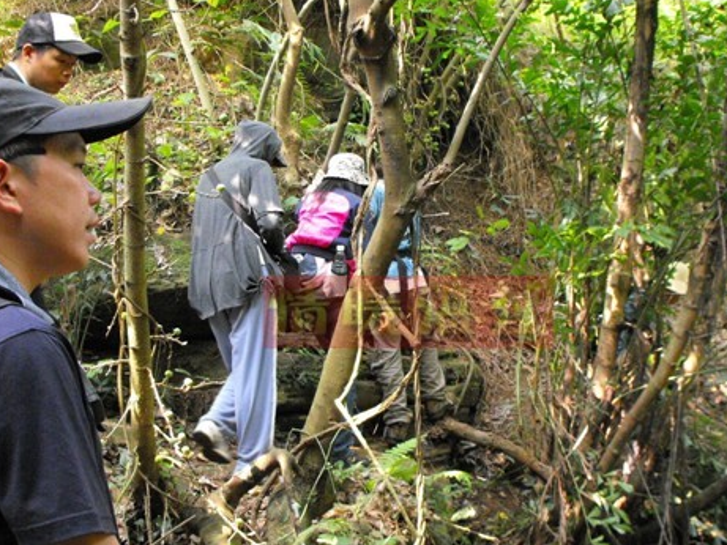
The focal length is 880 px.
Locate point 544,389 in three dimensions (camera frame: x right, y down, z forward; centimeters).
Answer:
(108, 70, 515)

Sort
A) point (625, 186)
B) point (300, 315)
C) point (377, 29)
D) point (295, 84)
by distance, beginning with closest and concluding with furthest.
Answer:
point (377, 29) → point (625, 186) → point (300, 315) → point (295, 84)

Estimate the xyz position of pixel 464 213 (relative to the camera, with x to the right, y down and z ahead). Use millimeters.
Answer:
(1051, -613, 9113)

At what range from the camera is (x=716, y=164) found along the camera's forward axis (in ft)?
15.0

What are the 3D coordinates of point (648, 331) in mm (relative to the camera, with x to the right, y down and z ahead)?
(1684, 348, 5090)

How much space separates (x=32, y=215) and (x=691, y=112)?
3.87 meters

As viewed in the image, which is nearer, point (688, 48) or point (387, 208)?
point (387, 208)

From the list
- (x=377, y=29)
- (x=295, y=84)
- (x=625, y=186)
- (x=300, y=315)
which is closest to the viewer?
(x=377, y=29)

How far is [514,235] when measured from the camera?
8.45 m

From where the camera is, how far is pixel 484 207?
29.5 ft

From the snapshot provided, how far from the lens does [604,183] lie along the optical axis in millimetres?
5051

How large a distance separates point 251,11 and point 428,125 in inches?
98.4

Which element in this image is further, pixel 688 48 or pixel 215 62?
pixel 215 62

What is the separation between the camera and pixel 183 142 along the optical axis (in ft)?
24.9

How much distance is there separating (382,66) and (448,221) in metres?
5.60

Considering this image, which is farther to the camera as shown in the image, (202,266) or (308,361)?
(308,361)

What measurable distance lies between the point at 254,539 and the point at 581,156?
284cm

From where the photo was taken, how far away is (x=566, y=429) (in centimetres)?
509

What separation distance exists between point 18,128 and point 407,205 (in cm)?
215

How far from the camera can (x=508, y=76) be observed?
509 centimetres

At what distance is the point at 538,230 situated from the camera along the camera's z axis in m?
4.70

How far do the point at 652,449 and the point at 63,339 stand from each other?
433 cm

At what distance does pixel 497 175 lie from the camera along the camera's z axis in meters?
8.89
